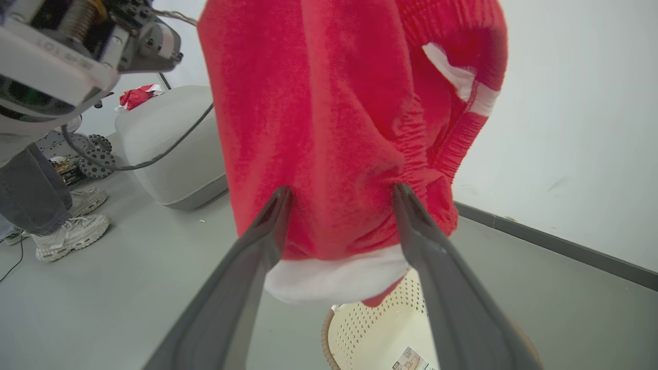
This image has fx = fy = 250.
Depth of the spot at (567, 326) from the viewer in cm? 50.2
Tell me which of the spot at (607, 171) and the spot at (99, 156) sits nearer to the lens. spot at (607, 171)
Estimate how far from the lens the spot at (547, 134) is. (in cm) 45.8
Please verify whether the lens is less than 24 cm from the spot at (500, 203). no
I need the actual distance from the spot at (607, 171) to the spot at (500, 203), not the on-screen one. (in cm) 21.1
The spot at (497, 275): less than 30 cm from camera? no
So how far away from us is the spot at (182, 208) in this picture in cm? 80.0
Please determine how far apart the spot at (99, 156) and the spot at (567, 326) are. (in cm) 166.8
